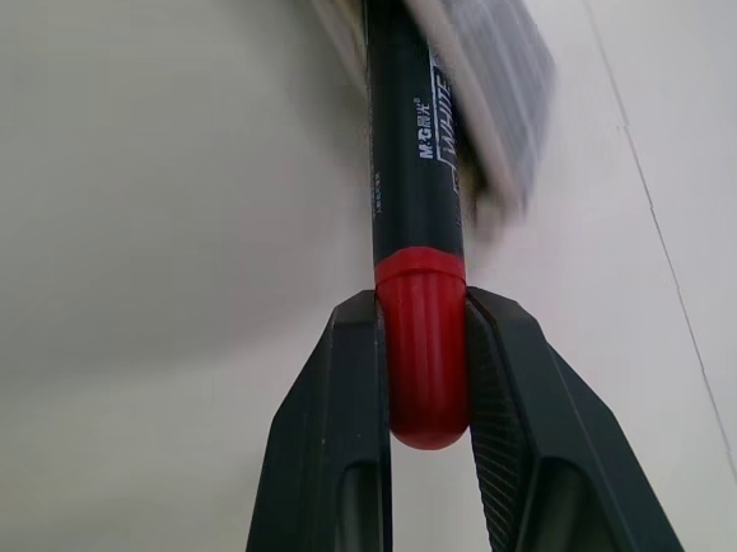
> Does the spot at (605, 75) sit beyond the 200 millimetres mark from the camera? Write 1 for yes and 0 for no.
1
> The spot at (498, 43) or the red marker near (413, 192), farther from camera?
the spot at (498, 43)
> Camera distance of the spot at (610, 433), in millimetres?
63 millimetres
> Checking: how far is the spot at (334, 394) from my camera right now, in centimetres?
6.6 centimetres
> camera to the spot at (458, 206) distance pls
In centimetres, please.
10.7 centimetres
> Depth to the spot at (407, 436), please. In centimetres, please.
8.2 centimetres
